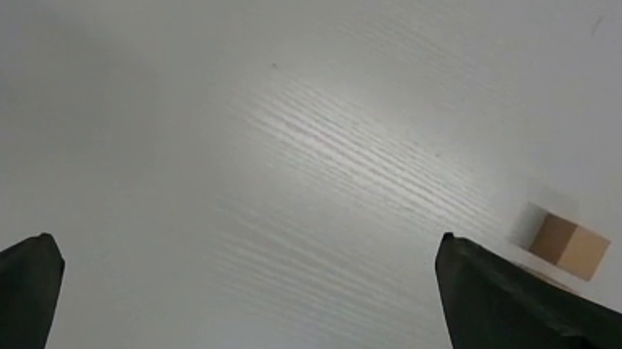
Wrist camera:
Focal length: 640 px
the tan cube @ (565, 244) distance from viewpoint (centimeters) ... 40
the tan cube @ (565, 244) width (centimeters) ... 3
